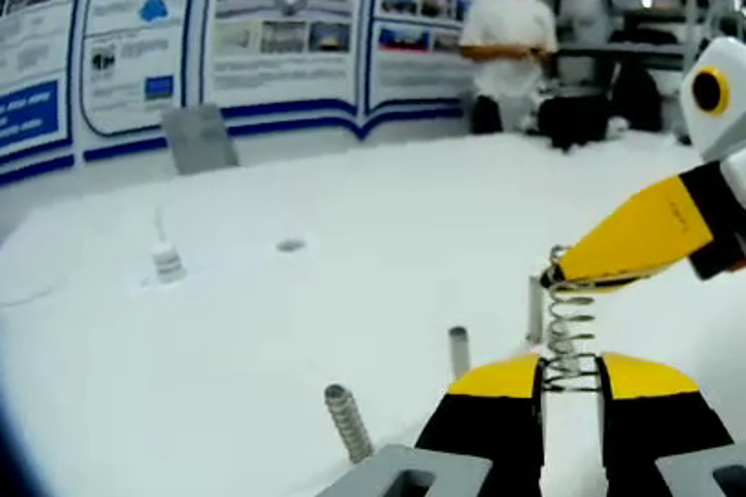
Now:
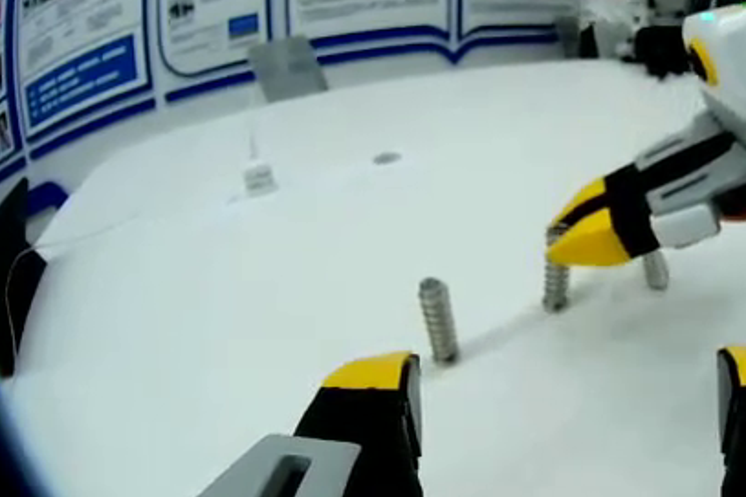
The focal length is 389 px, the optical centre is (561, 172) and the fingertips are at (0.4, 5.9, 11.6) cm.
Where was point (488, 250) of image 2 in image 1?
[393, 348]
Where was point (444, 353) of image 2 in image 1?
[359, 454]
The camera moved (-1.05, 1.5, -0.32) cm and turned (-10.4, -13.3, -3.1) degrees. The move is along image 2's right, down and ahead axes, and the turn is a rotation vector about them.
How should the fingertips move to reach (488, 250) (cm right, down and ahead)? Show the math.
In image 1: (393, 348)
Lens distortion: too large to triangulate
Estimated depth: about 30.8 cm
Right of the camera: about -5.9 cm
Down from the camera: about 6.4 cm
From the fingertips = (right, down, depth) - fingertips = (-5.9, 6.4, 30.8) - (0.4, 5.9, 11.6) = (-6.3, 0.5, 19.2) cm
Is that point where the fingertips would close? no
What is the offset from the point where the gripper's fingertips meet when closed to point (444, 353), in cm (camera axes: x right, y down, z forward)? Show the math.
In image 1: (359, 454)
Lens distortion: too large to triangulate
Estimated depth: about 19.5 cm
Right of the camera: about -6.6 cm
Down from the camera: about 10.2 cm
From the fingertips = (right, down, depth) - fingertips = (-6.6, 10.2, 19.5) - (0.4, 5.9, 11.6) = (-7.0, 4.3, 7.9) cm
Is that point where the fingertips would close? no
